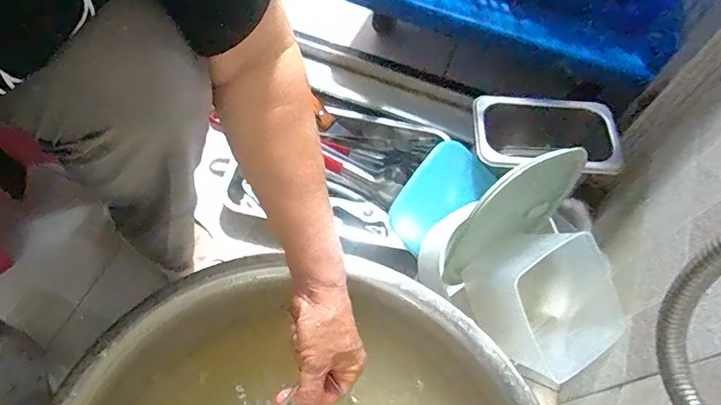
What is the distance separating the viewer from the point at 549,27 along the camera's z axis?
0.646m

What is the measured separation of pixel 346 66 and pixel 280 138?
0.450 metres

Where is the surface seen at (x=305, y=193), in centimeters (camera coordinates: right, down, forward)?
(-4.7, -0.7, 38.6)

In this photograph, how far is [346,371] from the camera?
1.373ft

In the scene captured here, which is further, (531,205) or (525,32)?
(525,32)

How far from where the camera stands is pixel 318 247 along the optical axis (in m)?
0.393

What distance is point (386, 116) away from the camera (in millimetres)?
741

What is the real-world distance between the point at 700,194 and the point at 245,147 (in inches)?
16.32

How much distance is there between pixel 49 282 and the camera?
57.8cm

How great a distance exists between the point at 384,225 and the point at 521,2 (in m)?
0.349

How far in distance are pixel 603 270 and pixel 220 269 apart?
0.400 meters

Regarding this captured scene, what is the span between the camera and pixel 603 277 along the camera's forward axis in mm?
506

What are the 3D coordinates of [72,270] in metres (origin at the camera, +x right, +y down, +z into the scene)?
(-0.390, 0.091, 0.590)

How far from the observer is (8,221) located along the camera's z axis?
1.887ft

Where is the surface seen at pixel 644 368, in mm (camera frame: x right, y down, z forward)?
(257, 152, 437)

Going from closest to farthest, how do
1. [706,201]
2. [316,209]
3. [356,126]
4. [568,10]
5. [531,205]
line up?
[316,209] → [706,201] → [531,205] → [568,10] → [356,126]

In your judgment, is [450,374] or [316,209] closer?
[316,209]

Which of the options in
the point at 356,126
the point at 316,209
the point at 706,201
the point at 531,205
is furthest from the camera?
the point at 356,126

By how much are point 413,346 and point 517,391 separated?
0.358ft

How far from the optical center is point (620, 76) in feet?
2.075

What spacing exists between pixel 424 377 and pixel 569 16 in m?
0.499

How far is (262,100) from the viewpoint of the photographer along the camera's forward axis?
0.357m

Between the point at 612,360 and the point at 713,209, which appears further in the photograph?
the point at 612,360
